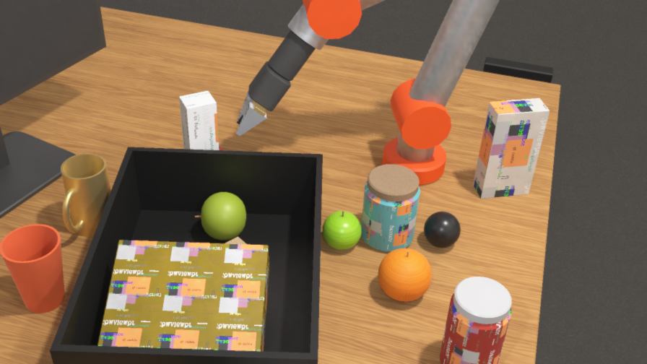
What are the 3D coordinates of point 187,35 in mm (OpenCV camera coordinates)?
(-311, -334, 1729)

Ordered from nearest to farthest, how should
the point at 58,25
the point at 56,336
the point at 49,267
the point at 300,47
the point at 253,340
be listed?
the point at 56,336 < the point at 253,340 < the point at 49,267 < the point at 300,47 < the point at 58,25

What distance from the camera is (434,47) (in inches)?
47.43

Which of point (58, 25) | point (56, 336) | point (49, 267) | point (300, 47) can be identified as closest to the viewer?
point (56, 336)

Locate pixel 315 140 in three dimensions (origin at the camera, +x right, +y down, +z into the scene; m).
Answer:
(-0.015, -0.077, 1.410)

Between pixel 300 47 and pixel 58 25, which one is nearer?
pixel 300 47

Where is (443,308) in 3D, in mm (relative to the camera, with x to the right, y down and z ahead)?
(172, 180, 1083)

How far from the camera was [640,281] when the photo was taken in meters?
2.40

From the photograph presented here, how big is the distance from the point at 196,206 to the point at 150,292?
0.905 ft

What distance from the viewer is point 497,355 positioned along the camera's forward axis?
3.138 feet

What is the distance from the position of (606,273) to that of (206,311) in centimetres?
181.4

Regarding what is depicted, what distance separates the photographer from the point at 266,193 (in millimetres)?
1204

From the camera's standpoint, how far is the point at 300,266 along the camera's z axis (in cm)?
113.7

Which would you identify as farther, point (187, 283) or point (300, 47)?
point (300, 47)

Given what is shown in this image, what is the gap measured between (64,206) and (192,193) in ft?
0.65

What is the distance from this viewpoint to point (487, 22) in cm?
117.0

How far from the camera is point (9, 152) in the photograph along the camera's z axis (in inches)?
52.33

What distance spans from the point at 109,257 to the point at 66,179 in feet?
0.50

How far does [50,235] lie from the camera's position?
103.6 centimetres

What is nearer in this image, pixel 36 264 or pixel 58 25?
pixel 36 264

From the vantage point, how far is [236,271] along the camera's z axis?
988 millimetres

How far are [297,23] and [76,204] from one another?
436 millimetres

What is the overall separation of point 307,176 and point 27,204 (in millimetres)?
462
